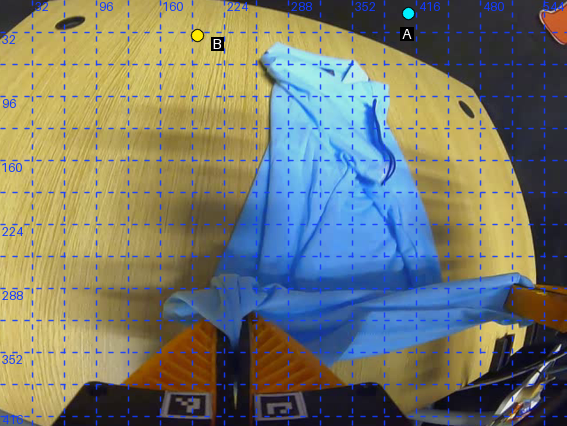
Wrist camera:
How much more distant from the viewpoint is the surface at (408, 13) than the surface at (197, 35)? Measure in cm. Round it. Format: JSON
{"answer_cm": 9}
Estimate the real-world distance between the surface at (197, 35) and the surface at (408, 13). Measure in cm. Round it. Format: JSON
{"answer_cm": 42}
